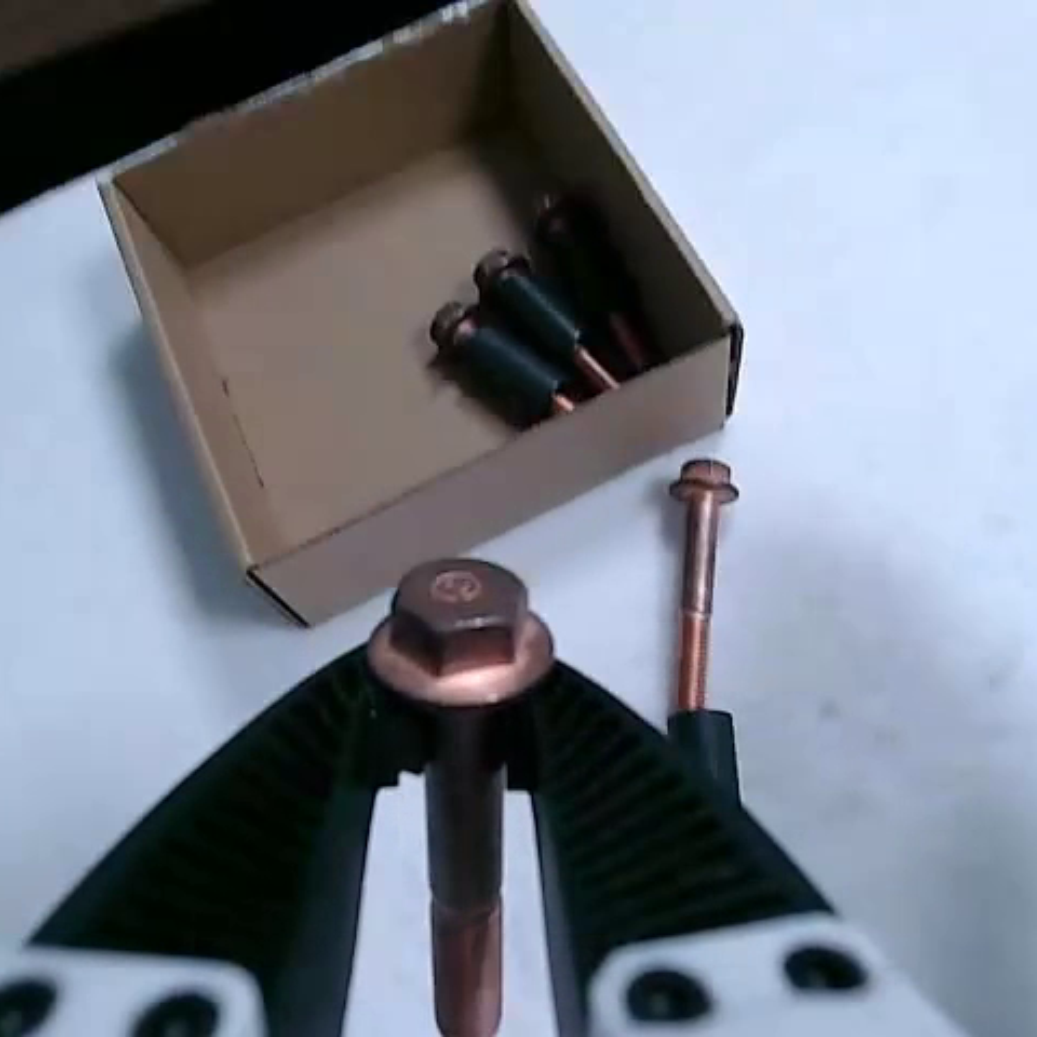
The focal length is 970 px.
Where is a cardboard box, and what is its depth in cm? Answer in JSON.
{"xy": [487, 508], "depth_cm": 29.1}
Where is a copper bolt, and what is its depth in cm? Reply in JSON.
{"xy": [459, 867], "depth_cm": 13.9}
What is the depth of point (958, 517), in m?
0.293
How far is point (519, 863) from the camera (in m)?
0.268
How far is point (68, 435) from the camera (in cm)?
35.1
